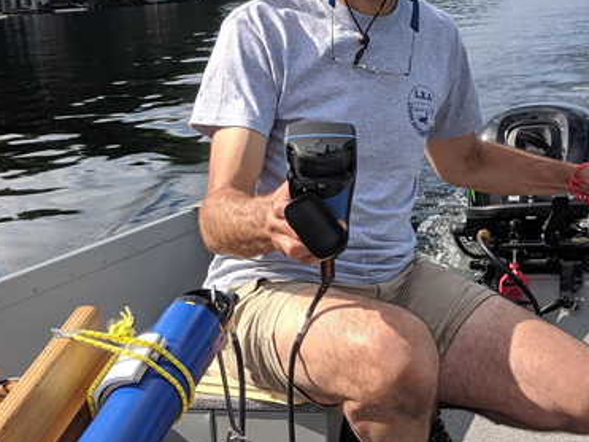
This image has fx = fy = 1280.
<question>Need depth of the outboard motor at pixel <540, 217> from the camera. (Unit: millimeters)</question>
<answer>3025</answer>
